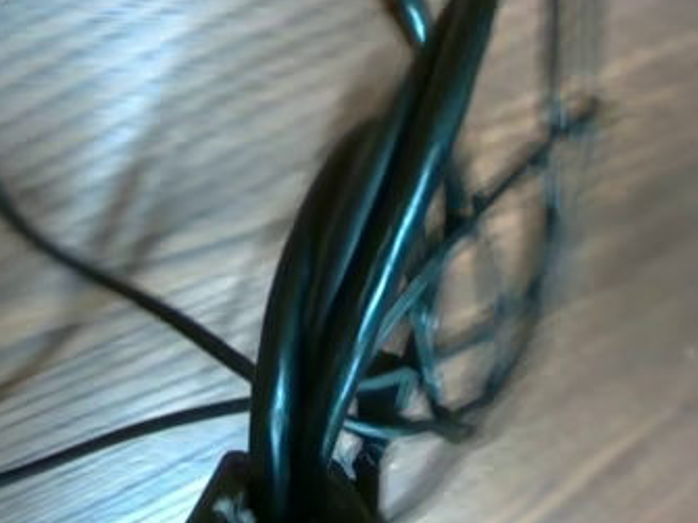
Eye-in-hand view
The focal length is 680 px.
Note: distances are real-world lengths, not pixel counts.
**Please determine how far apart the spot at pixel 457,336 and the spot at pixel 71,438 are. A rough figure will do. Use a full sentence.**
The spot at pixel 71,438 lies at a distance from the spot at pixel 457,336 of about 15 centimetres.

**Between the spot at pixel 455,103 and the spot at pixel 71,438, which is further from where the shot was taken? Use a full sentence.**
From the camera's viewpoint, the farther of the spot at pixel 71,438 and the spot at pixel 455,103 is the spot at pixel 71,438.

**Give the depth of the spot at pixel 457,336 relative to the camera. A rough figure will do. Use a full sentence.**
The range from the camera to the spot at pixel 457,336 is 27 centimetres.

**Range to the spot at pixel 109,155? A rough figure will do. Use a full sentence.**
Measured from the camera, the spot at pixel 109,155 is 20 centimetres away.

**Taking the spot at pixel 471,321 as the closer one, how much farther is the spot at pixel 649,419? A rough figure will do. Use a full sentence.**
The spot at pixel 649,419 sits deeper in the scene than the spot at pixel 471,321, by 5 centimetres.

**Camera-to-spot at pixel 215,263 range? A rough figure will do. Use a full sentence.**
Along the camera's viewing axis, the spot at pixel 215,263 is 22 centimetres out.

